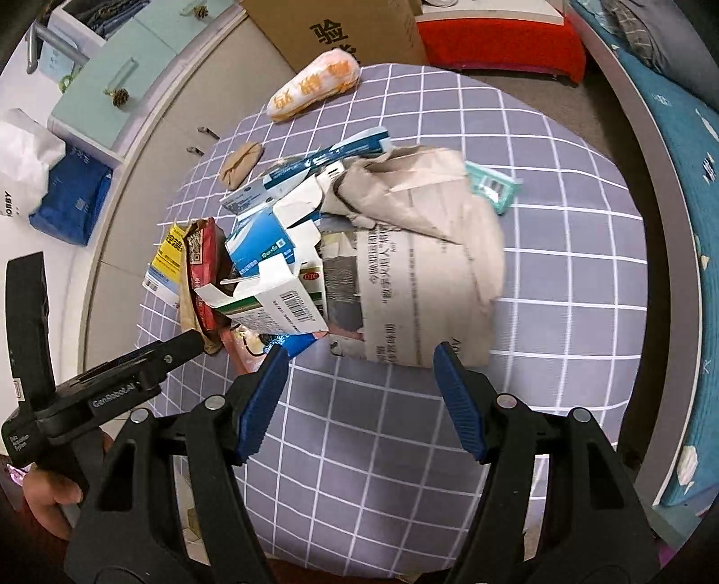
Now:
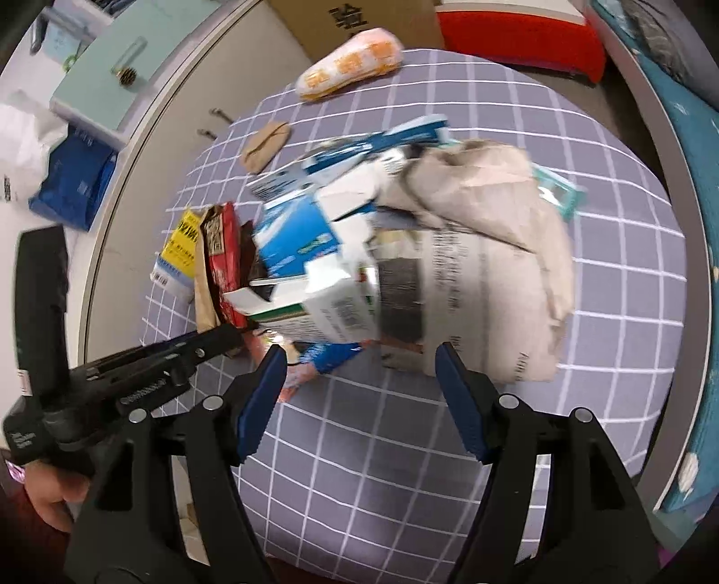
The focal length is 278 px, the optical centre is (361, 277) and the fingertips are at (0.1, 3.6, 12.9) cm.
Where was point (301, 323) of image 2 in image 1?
[258, 314]
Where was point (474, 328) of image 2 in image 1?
[407, 316]
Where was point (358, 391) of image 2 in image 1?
[314, 378]
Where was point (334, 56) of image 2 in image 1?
[298, 79]
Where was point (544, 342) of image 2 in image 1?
[475, 329]
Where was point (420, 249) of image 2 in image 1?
[357, 248]
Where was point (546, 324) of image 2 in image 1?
[476, 311]
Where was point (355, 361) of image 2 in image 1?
[310, 350]
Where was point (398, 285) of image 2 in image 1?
[339, 280]
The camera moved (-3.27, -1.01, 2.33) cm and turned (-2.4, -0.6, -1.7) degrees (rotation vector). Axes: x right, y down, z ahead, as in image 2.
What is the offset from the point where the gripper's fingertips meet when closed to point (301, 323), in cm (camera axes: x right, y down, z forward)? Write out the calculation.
Same point in image 1: (258, 314)
Lens distortion: too large to triangulate
Estimated depth ≈ 15.7 cm
Right of the camera = (x - centre x) · depth / focal length = (301 - 361) · 15.7 / 278 = -3.4 cm
Down from the camera = (y - centre y) · depth / focal length = (323 - 277) · 15.7 / 278 = 2.6 cm
From the fingertips = (right, down, depth) - fingertips = (-3.4, 2.6, 15.7) - (0.1, 3.6, 12.9) = (-3.5, -1.0, 2.8) cm
Between the fingers? no
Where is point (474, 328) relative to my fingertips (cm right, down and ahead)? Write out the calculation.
Same point in image 1: (407, 316)
Lens distortion: too large to triangulate
Estimated depth ≈ 13.6 cm
Right of the camera ≈ 6.0 cm
Down from the camera ≈ 2.7 cm
From the fingertips = (right, down, depth) - fingertips = (6.0, 2.7, 13.6) - (0.1, 3.6, 12.9) = (5.9, -0.9, 0.7) cm
Between the fingers? no
